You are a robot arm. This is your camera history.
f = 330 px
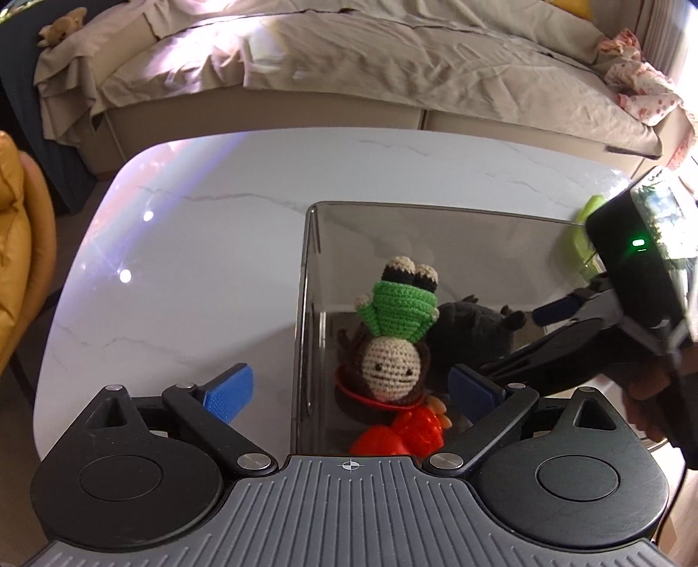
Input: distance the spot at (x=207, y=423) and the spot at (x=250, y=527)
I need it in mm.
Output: About 38 millimeters
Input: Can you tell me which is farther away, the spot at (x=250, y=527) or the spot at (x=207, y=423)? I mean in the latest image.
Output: The spot at (x=207, y=423)
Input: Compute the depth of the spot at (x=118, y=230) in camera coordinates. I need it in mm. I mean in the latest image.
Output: About 392 millimeters
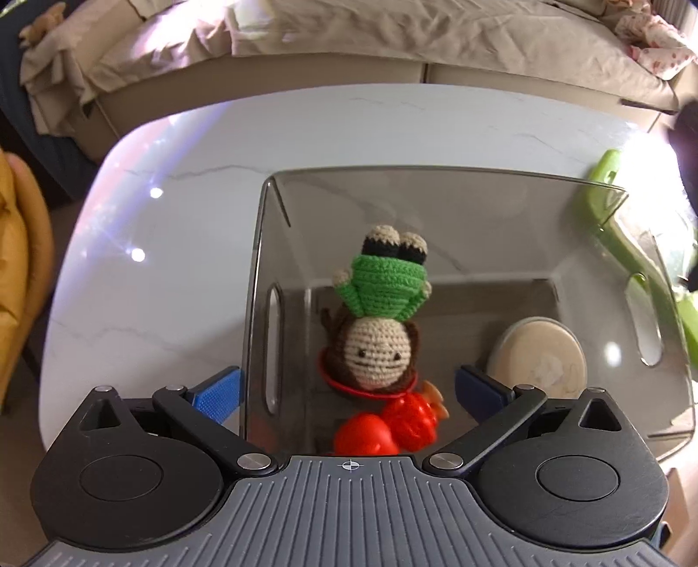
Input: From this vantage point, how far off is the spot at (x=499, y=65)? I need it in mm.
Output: About 716 millimeters
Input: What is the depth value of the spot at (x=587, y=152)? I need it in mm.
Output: About 403 millimeters
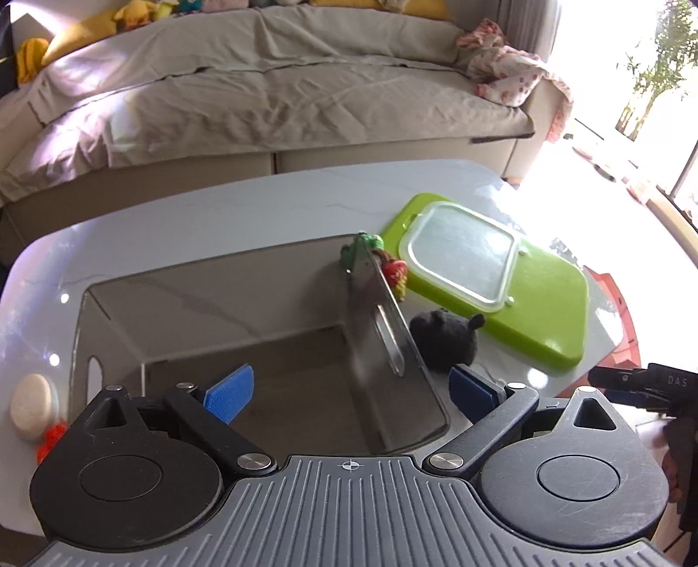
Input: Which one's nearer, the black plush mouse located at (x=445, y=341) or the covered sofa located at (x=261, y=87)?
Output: The black plush mouse
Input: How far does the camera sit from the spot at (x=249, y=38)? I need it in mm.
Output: About 1073 millimeters
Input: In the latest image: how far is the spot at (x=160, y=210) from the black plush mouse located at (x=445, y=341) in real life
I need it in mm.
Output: About 543 millimeters
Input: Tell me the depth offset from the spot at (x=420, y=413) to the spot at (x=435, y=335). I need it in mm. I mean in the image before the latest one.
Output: About 72 millimeters
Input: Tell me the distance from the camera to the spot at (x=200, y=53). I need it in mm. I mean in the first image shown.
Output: About 703 millimeters
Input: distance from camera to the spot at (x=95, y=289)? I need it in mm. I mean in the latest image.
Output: About 251 millimeters
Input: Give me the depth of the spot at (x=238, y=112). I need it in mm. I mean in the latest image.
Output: About 833 millimeters
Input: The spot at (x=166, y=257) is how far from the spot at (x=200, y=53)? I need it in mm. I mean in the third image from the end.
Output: About 757 millimeters
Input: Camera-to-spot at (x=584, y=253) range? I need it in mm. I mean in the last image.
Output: About 1269 millimeters
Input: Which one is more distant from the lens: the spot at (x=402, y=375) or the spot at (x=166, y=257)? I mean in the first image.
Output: The spot at (x=166, y=257)
